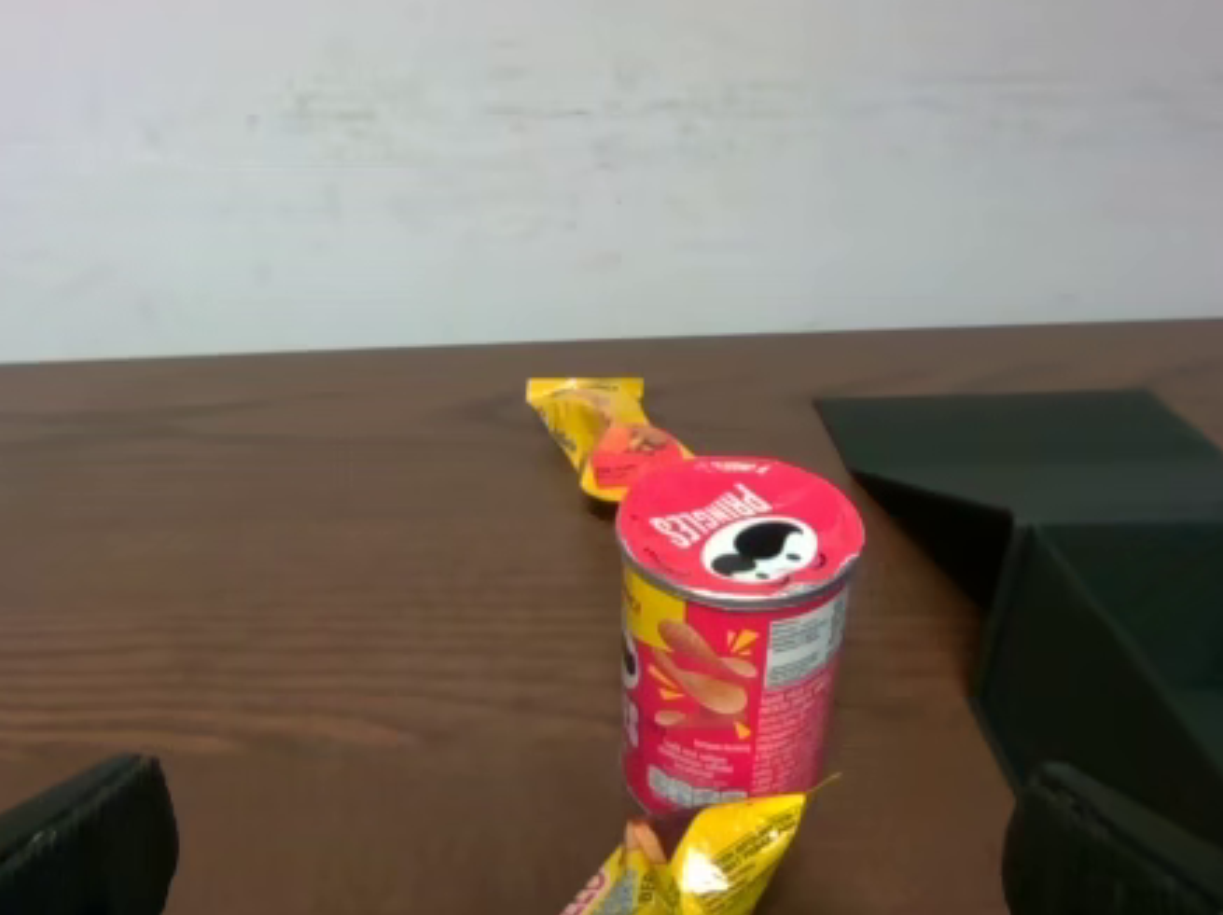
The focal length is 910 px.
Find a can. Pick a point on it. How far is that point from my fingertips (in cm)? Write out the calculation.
Where the fingertips would meet: pixel (575, 806), depth ≈ 9.5 cm
Can: pixel (734, 527), depth ≈ 25.3 cm
Forward = object depth − fingertip depth = 25.3 − 9.5 = 15.8 cm
Right of the fingertips ≈ 4.3 cm
Down from the fingertips ≈ -2.2 cm
Total distance = √(forward² + right² + down²) = √(15.8² + 4.3² + (-2.2)²) = 16.5 cm
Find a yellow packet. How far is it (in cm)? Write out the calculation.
Location: (611, 440)
Opposite edges: (564, 449), (642, 399)
Apparent span = √((642 − 564)² + (449 − 399)²) = 93 px
Real span ≈ 4.9 cm
Depth = focal length × real span / apparent span = 910 × 4.9 / 93 = 47.9 cm
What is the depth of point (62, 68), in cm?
54.3
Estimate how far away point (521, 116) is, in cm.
56.2
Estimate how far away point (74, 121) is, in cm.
55.9
